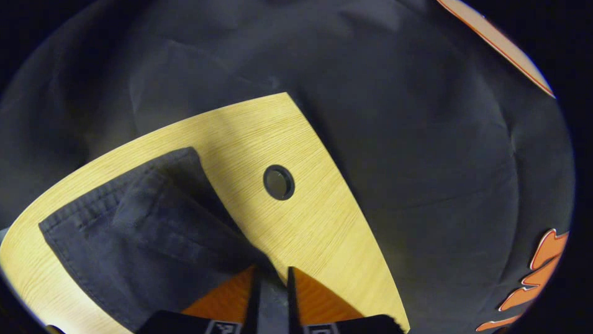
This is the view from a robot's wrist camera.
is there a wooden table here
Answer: Yes
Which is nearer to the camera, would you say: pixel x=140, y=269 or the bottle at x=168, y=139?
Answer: I don't see any bottle in this image.
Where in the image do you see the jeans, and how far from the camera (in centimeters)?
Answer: x=148, y=239, 15.8cm
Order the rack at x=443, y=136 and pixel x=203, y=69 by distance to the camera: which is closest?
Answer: I can't tell, because I don't see any rack.
